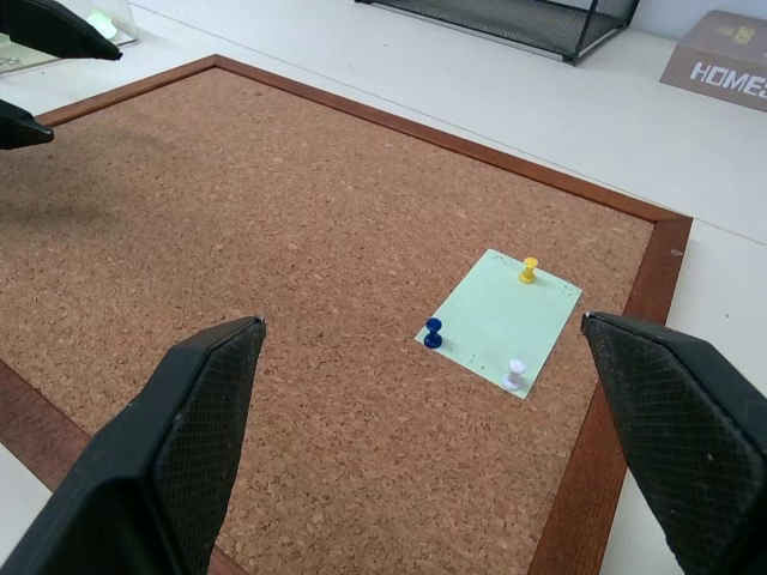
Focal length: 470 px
Estimate the rectangular green note at pixel 499,320's real width, not how big it looks in the image.
Options: 3 centimetres | 1 centimetre | 2 centimetres | 5 centimetres
-> 5 centimetres
How far off is the blue pushpin at pixel 433,340 from whoever took this picture?
Options: 94 centimetres | 9 centimetres | 20 centimetres | 43 centimetres
-> 20 centimetres
I'd like to know the distance between the rectangular green note at pixel 499,320 and the blue pushpin at pixel 433,340.
Options: 3 centimetres | 7 centimetres
-> 3 centimetres
